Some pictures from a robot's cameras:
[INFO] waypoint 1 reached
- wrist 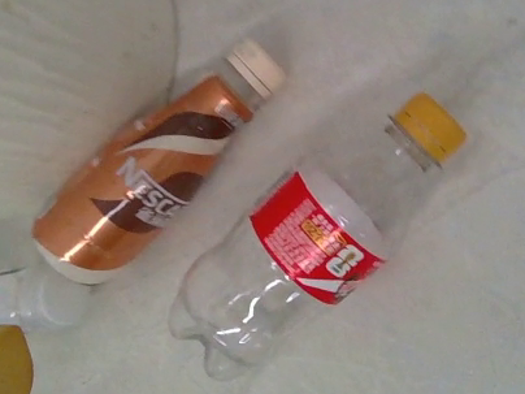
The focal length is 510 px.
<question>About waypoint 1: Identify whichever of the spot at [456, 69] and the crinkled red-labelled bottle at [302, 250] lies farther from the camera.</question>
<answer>My answer is the spot at [456, 69].</answer>
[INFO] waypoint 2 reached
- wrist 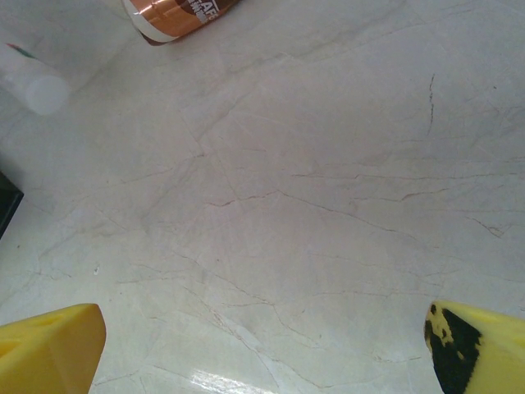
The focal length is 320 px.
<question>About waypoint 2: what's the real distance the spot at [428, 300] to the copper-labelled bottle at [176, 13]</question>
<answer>Straight line: 11.9 inches.</answer>
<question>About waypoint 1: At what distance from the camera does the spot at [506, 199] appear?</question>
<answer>It's 9.2 inches away.</answer>
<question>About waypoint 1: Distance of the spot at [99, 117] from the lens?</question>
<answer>Roughly 11.1 inches.</answer>
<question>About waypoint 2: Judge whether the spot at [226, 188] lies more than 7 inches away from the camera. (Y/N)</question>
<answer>Y</answer>
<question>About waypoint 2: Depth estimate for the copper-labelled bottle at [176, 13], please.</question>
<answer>About 11.2 inches.</answer>
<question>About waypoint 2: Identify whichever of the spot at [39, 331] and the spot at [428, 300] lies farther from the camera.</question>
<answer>The spot at [428, 300] is the farther one.</answer>
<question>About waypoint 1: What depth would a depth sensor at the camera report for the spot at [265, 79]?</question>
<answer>The spot at [265, 79] sits about 10.6 inches away.</answer>
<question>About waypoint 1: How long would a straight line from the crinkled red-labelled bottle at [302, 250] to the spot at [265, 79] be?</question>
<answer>Somewhere around 4.0 inches.</answer>
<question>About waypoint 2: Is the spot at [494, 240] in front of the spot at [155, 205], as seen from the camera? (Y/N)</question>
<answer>Y</answer>
